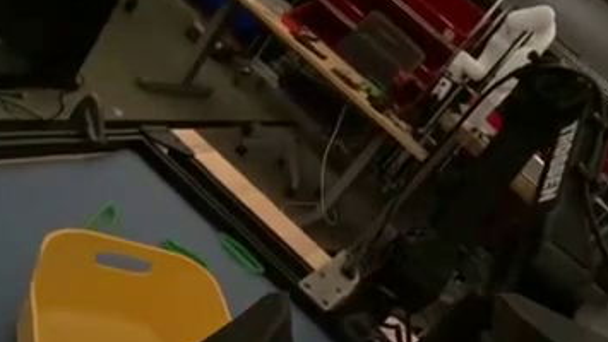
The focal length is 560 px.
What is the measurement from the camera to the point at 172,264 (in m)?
0.473

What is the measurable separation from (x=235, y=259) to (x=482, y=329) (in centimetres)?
34.9

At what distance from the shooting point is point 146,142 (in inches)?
29.84

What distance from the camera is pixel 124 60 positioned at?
3361mm

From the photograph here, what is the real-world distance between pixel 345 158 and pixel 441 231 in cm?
279.6

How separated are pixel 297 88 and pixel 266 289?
277.7cm

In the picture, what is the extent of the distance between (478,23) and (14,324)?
362.7 centimetres

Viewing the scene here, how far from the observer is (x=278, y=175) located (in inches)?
133.72

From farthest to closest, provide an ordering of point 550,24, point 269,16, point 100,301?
point 269,16 > point 550,24 > point 100,301

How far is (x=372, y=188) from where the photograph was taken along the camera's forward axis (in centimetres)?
377.7

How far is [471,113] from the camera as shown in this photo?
100.53 inches

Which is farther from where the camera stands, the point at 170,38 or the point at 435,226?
the point at 170,38

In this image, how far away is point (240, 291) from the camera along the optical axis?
0.634 m

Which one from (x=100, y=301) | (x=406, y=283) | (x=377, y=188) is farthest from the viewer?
(x=377, y=188)

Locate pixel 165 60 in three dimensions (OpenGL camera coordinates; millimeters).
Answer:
(-888, 705, -3750)

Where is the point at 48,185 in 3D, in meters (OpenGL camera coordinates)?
(-0.258, -0.016, -0.585)

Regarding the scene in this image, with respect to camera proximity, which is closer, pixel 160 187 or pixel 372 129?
pixel 160 187

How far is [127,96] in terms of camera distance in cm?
300.2

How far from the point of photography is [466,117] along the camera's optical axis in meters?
2.554

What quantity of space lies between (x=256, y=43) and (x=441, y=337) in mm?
4018

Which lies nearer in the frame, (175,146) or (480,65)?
(175,146)

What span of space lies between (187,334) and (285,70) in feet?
10.064

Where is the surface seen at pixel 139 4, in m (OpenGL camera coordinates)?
(-1.204, 1.223, -4.335)
